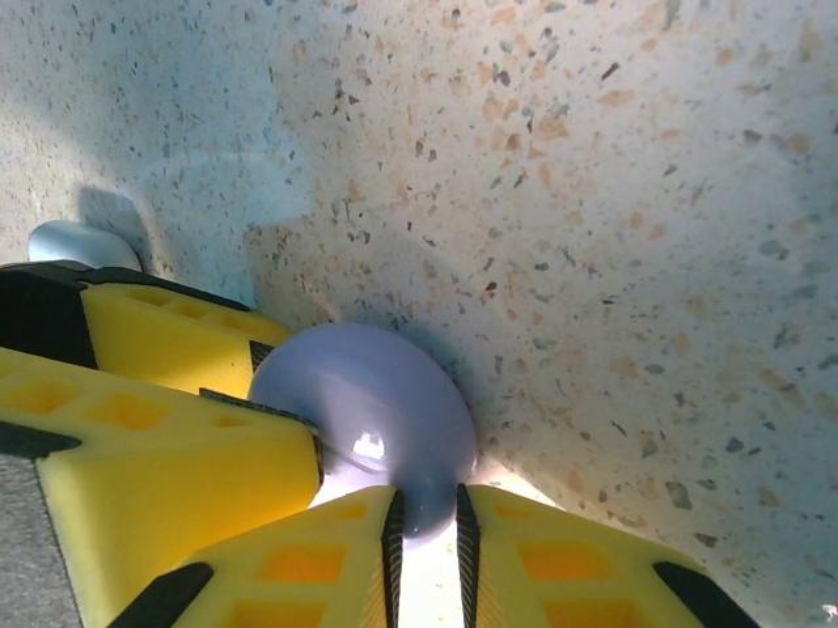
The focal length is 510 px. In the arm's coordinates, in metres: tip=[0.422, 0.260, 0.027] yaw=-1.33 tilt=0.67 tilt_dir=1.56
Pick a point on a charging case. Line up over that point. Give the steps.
Charging case: pixel (77, 244)
Going straight down, the gripper lands at: (428, 509)
Gap right in the image ≈ -0.149 m
Gap up in the image ≈ 0.036 m
Image right, in the arm's axes = (cos(yaw), sin(yaw)) = (cos(-1.33), sin(-1.33)) = (0.238, -0.971)
Image up, in the arm's axes = (-sin(yaw), cos(yaw)) = (0.971, 0.238)
Move = gap right * image right + gap up * image up = -0.149 * (0.238, -0.971) + 0.036 * (0.971, 0.238) = (-0.001, 0.153) m
Target = tip + move = (0.422, 0.260) + (-0.001, 0.153) = (0.421, 0.413) m
Distance to move = sqrt((-0.001)^2 + 0.153^2) = 0.153 m
Already lined up (within 0.02 m)? 0.153 >= 0.02, so no
